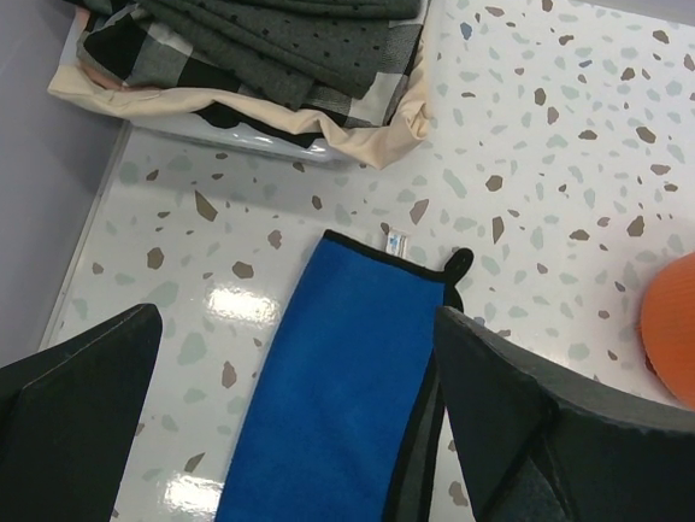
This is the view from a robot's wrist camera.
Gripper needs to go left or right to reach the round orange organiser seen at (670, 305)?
right
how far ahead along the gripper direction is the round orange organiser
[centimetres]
11.9
